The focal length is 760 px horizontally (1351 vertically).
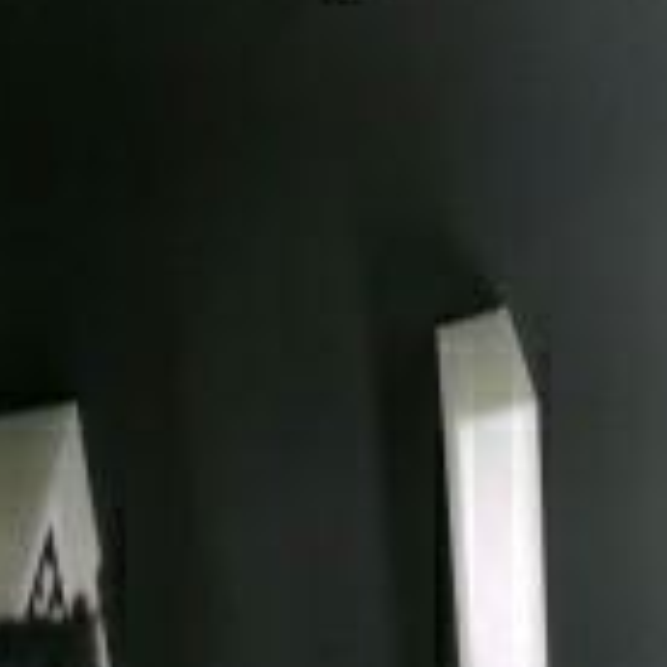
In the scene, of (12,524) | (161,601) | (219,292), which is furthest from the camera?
(161,601)

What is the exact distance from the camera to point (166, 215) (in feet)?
0.674

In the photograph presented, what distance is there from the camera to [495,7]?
0.638 feet

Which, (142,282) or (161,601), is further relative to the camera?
(161,601)

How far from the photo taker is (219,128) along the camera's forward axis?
0.200m

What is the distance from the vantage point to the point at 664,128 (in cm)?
20.5

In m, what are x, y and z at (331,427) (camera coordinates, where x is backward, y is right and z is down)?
(-0.225, -0.001, 0.016)

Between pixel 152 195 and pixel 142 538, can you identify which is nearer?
pixel 152 195

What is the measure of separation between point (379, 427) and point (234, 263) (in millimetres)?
51

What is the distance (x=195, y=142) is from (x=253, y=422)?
50 mm

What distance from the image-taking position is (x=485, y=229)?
0.692ft

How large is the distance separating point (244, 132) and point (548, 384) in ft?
0.322

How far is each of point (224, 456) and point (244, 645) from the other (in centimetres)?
3.9

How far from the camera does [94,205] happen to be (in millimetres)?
204

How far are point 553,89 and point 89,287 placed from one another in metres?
0.129

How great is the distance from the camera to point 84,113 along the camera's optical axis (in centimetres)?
19.7

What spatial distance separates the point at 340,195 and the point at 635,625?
0.426ft

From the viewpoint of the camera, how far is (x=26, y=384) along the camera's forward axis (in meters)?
0.216

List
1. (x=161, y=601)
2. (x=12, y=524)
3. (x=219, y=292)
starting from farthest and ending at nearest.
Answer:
(x=161, y=601) > (x=219, y=292) > (x=12, y=524)

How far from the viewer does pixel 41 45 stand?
0.192 metres

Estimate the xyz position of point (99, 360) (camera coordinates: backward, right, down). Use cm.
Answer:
(-21.5, -6.5, 0.4)

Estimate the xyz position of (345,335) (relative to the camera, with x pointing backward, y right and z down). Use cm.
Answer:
(-21.7, 0.3, 0.0)
